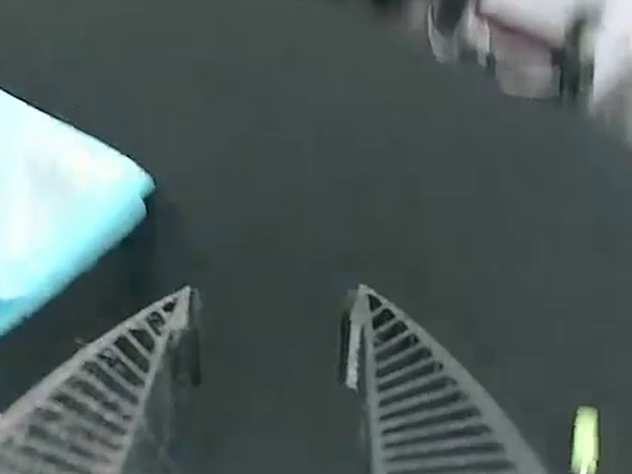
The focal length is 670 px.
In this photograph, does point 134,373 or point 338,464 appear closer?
point 134,373

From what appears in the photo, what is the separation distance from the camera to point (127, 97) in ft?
1.235

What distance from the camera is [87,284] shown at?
0.309 m

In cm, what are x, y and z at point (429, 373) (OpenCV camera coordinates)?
(1.7, 2.0, 10.4)

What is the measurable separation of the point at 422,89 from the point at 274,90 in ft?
0.344

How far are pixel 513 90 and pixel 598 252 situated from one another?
0.130 m

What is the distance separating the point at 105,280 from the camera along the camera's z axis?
31.3 centimetres

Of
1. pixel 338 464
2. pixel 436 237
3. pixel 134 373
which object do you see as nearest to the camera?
pixel 134 373

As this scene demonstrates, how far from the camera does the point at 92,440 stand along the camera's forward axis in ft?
0.291

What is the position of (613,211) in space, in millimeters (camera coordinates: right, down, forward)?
(185, -17, 439)

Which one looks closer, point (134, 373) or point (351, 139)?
point (134, 373)

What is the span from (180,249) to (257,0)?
0.695 feet

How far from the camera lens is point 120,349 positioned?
0.107m

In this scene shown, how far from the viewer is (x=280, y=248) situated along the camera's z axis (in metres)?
0.352

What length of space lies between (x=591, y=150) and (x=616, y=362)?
154mm

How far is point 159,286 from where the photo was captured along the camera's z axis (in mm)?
320

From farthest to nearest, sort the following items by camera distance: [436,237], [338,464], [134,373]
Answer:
[436,237]
[338,464]
[134,373]

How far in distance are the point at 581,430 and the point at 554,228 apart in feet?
0.399

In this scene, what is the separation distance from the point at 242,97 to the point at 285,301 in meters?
0.137

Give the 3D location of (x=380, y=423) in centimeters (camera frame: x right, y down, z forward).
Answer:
(0.9, 2.5, 9.5)

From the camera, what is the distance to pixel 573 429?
34.9 cm

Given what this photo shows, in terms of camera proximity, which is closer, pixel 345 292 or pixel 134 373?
pixel 134 373

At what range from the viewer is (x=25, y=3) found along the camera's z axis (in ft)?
1.290
